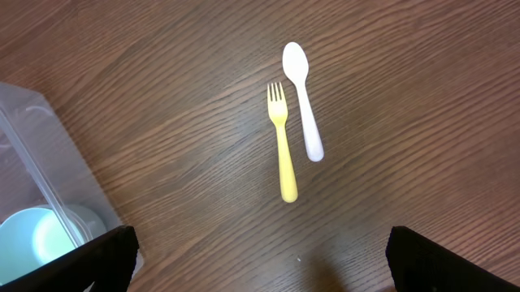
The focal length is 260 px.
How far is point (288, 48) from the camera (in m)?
0.348
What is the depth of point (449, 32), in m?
0.345
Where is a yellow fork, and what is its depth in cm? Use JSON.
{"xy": [277, 105], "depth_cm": 35.5}
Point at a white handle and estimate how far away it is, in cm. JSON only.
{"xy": [311, 134], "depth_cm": 35.1}
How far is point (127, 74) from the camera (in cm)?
37.3
